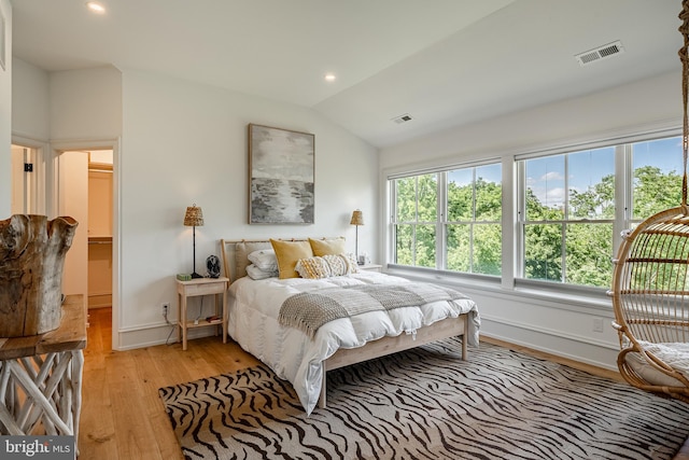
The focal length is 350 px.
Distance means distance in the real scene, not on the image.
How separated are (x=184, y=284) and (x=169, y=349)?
69 cm

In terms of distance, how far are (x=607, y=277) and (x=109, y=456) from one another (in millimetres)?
4005

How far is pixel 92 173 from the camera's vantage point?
5.38m

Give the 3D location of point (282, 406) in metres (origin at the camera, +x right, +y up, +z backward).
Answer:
(-0.43, -1.22, -2.43)

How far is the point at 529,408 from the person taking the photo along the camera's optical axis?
2391 millimetres

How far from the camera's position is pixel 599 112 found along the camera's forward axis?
3.20 metres

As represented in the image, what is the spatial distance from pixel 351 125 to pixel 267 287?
2.74 metres

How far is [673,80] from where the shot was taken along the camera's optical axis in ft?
9.14

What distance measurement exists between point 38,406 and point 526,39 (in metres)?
3.80

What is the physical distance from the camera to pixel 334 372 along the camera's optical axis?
2.99 metres

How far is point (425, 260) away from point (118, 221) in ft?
12.2

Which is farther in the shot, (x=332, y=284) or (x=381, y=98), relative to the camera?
(x=381, y=98)

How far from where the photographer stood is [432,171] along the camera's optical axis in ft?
15.7

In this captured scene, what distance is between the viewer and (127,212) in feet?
11.5

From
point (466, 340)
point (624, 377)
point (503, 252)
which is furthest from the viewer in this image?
point (503, 252)

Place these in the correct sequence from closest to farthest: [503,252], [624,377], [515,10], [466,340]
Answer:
[624,377] < [515,10] < [466,340] < [503,252]

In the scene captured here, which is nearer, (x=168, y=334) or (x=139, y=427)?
(x=139, y=427)

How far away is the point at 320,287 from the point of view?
3283 millimetres

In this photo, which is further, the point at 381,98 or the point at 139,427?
the point at 381,98

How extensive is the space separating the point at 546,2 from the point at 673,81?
1.29 metres

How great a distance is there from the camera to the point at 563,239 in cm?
356

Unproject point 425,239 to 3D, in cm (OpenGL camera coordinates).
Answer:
(115, -14, -496)

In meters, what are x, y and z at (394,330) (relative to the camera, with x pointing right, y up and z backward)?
(0.38, -0.76, -2.66)
